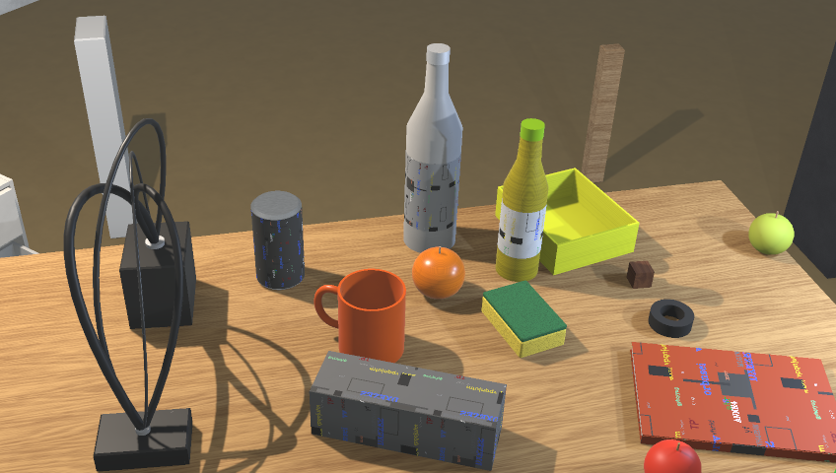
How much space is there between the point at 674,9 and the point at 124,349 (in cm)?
399.1

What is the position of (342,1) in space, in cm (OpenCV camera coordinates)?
(-35.7, -111.4, 460.2)

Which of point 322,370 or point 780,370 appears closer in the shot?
point 322,370

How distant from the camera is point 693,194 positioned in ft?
5.066

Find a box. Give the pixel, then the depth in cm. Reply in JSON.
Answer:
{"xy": [407, 409], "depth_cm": 104.3}

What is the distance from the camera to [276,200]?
127.1cm

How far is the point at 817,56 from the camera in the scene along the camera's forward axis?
4258 mm

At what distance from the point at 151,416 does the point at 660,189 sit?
88.2 cm

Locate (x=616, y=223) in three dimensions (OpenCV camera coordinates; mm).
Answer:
(292, -20, 1428)

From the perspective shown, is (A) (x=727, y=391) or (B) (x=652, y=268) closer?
(A) (x=727, y=391)

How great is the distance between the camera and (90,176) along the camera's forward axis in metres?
3.269

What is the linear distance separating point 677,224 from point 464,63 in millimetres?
2714

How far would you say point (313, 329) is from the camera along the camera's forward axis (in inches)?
49.17

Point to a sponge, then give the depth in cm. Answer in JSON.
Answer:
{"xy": [523, 318], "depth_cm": 122.8}

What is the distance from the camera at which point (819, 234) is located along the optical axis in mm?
2939

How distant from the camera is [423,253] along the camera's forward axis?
1290 millimetres

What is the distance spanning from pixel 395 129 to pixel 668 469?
2.688 metres

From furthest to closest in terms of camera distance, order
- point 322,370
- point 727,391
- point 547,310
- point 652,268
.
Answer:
point 652,268 > point 547,310 > point 727,391 > point 322,370

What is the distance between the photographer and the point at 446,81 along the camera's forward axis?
4.148 feet
